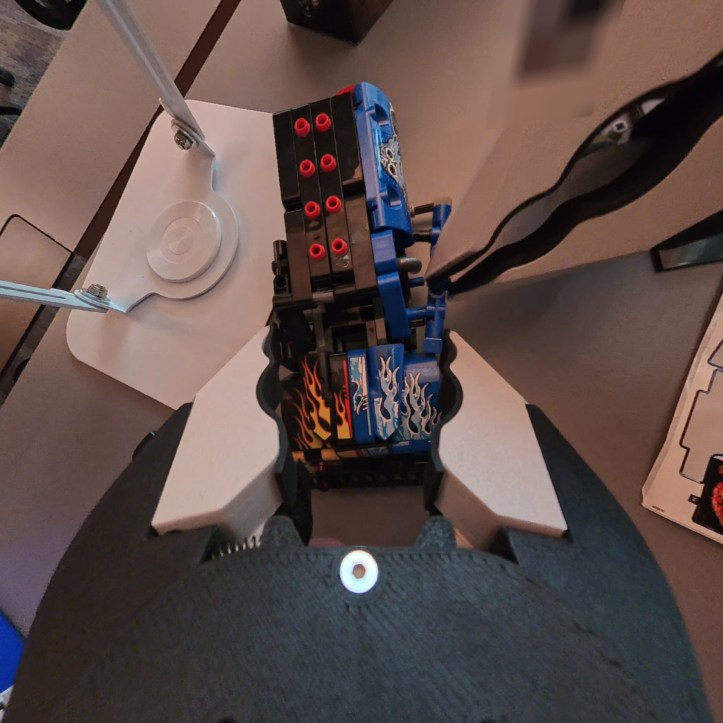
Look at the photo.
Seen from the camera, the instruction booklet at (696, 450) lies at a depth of 14.7 cm.
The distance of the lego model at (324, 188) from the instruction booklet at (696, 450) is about 20.9 cm.
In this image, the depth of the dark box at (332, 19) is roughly 21.3 cm.
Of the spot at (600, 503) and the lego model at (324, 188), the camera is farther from the lego model at (324, 188).
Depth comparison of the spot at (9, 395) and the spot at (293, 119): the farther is the spot at (9, 395).
